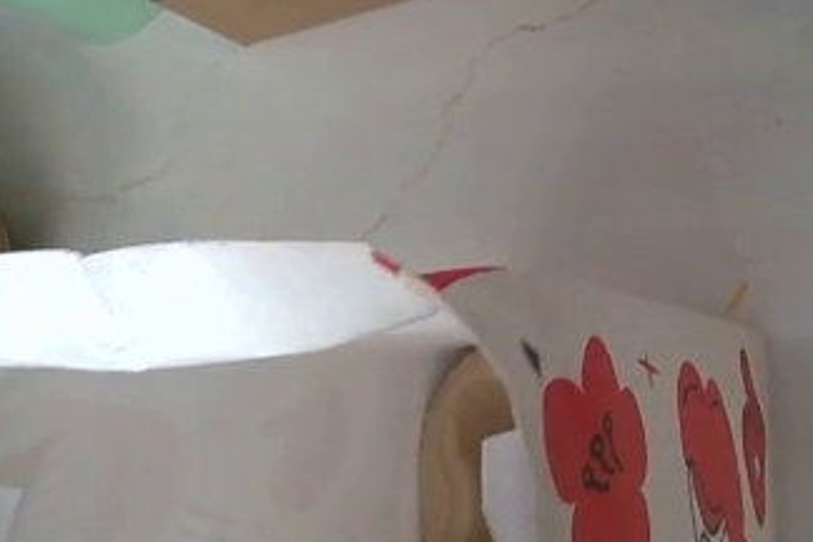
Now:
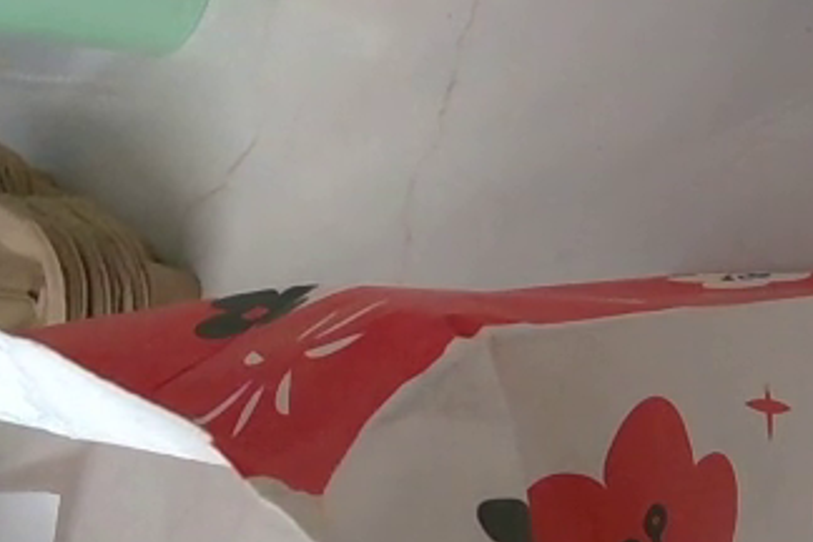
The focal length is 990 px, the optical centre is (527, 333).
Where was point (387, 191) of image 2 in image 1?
hidden
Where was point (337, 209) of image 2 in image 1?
hidden
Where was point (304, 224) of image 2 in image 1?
hidden
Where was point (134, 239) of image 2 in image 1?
[1, 224]
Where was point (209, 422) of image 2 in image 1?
on the gripper
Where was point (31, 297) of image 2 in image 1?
out of view
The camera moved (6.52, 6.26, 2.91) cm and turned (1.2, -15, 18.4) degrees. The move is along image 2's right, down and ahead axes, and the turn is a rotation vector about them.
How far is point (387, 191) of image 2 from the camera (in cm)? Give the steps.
Match in image 1: hidden, so can't triangulate
Depth by eye: about 41.2 cm
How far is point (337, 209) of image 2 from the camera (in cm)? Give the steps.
Match in image 1: hidden, so can't triangulate
Depth by eye: about 43.2 cm
